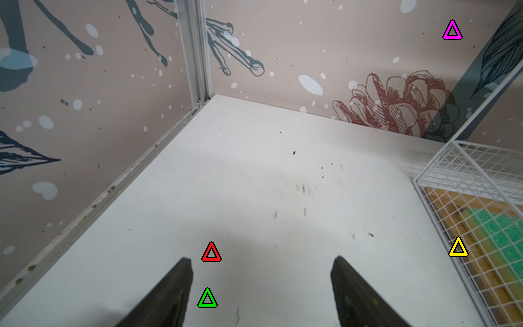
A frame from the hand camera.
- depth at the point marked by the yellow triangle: 21.9 centimetres.
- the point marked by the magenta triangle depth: 32.4 centimetres.
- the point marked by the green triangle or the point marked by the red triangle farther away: The point marked by the red triangle.
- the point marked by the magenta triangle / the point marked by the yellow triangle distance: 34.6 centimetres.
